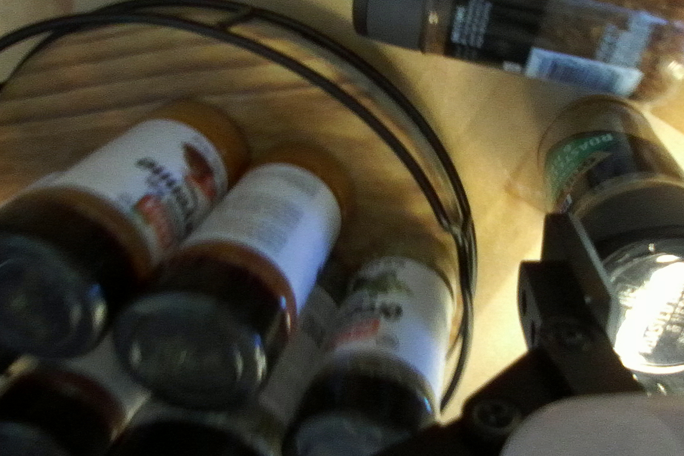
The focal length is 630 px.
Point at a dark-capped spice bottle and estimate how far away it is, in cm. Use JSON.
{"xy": [202, 331], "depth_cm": 16.4}
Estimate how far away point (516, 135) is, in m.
0.265
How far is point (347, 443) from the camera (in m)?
0.176
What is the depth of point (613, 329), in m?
0.121
